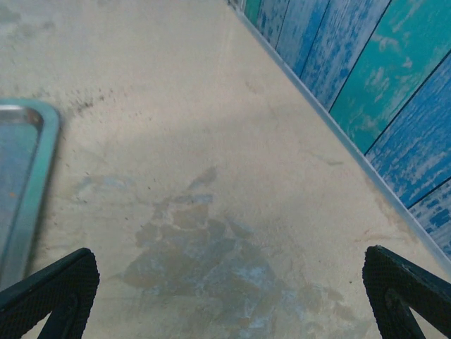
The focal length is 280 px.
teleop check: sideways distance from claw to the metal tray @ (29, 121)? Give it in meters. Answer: 0.184 meters left
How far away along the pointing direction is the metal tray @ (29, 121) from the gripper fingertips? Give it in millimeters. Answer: 169 millimeters
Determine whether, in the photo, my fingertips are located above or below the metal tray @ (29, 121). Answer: below
